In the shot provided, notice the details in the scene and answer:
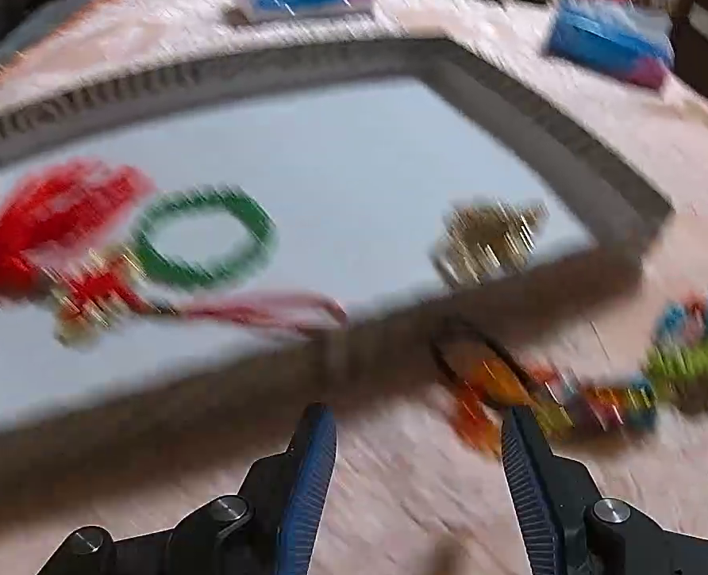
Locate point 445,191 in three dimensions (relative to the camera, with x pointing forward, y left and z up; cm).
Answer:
(24.5, -4.6, 5.0)

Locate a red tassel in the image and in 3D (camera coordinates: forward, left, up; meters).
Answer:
[50,221], at (0.210, 0.153, 0.033)

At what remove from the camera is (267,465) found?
0.309ft

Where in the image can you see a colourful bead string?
(601, 406)

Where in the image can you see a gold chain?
[486,241]

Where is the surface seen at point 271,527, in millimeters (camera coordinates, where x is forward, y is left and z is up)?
(76, 15, -41)

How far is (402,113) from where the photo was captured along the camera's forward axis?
11.85 inches

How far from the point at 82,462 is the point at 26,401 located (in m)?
0.041

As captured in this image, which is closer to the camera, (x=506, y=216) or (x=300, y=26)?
(x=506, y=216)

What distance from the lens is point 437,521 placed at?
0.445 ft

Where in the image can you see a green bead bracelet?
[205,241]

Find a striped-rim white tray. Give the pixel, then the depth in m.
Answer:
[550,102], 0.257 m

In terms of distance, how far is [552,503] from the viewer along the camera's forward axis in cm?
7.7

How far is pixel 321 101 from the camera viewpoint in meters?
0.304

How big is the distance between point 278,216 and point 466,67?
188 mm

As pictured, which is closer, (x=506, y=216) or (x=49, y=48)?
(x=506, y=216)

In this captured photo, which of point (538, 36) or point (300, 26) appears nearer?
point (300, 26)

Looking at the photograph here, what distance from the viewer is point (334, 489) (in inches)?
5.59

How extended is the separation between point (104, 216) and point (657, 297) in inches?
10.83

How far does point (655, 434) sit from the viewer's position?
156 mm

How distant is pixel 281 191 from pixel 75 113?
0.156m

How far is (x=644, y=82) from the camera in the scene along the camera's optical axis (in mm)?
403
